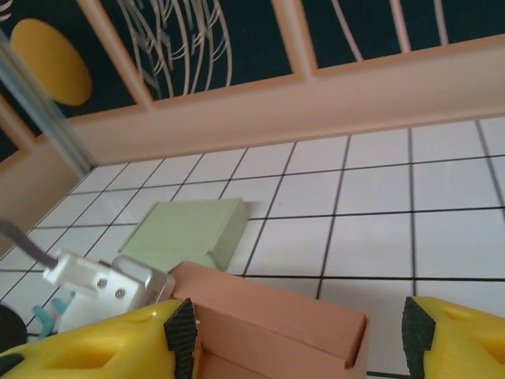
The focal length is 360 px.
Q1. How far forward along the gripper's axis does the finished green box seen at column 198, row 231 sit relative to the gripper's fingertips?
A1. 32.4 centimetres

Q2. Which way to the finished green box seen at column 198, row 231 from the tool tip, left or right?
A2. Left

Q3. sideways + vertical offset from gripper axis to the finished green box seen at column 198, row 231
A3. Left by 12.3 centimetres and down by 19.1 centimetres

